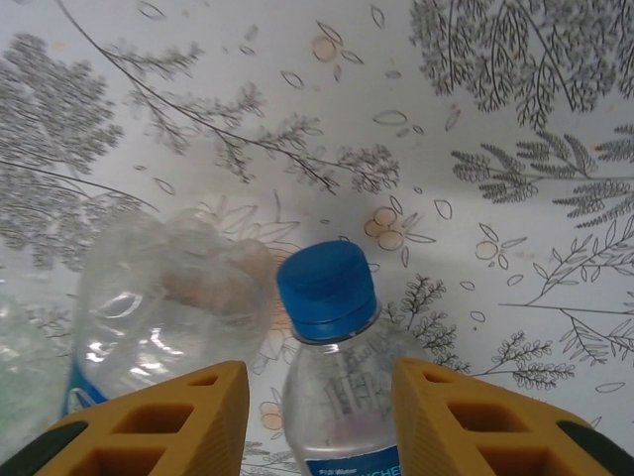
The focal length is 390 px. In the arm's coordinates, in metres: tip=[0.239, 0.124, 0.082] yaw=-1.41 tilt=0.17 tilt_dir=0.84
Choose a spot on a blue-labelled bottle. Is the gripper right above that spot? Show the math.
Blue-labelled bottle: at (335, 399)
Spot straight below the gripper: (329, 322)
Gap right in the picture: about 0.002 m
Gap up in the picture: about -0.024 m
Picture right, in the arm's axes = (cos(yaw), sin(yaw)) = (cos(-1.41), sin(-1.41)) = (0.160, -0.987)
Picture up, in the arm's axes = (-sin(yaw), cos(yaw)) = (0.987, 0.160)
Move = gap right * picture right + gap up * picture up = 0.002 * (0.160, -0.987) + (-0.024) * (0.987, 0.160) = (-0.023, -0.006) m
Target = tip + move = (0.239, 0.124) + (-0.023, -0.006) = (0.216, 0.118) m
Length of the move = sqrt((-0.023)^2 + (-0.006)^2) = 0.024 m
Lined up (within 0.02 m)? 0.024 >= 0.02, so no
